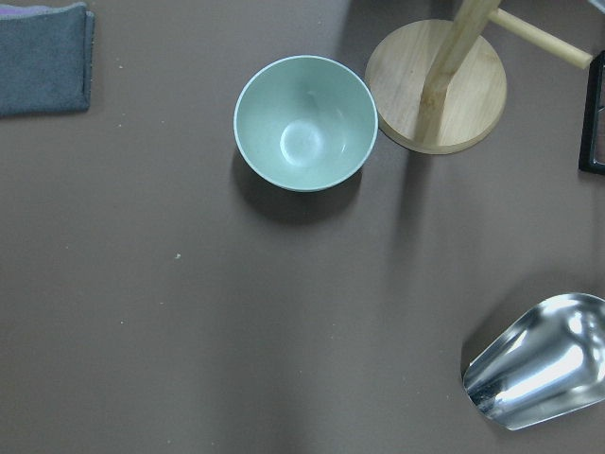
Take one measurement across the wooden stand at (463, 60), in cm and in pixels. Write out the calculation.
Actual size ≈ 12.5 cm
Edge pixels: (436, 20), (501, 114)
Size in the image = √((501 − 436)² + (114 − 20)²) = 114 px
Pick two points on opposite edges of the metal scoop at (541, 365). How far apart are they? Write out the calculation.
Actual size ≈ 9.3 cm
Edge pixels: (524, 314), (558, 416)
Size in the image = √((558 − 524)² + (416 − 314)²) = 108 px
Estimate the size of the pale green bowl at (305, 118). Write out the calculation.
Actual size ≈ 13.4 cm
Edge pixels: (233, 123), (377, 123)
Size in the image = 377 − 233 = 144 px
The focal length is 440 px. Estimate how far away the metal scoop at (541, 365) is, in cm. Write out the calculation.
Distance = focal length × actual size ÷ size in the image = 440 × 9.3 ÷ 108 = 37.9 cm
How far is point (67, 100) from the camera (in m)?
0.464
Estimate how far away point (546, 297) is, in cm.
42.9
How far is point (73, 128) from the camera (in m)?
0.468
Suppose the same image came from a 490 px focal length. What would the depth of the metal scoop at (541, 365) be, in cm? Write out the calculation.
Distance = focal length × actual size ÷ size in the image = 490 × 9.3 ÷ 108 = 42.2 cm
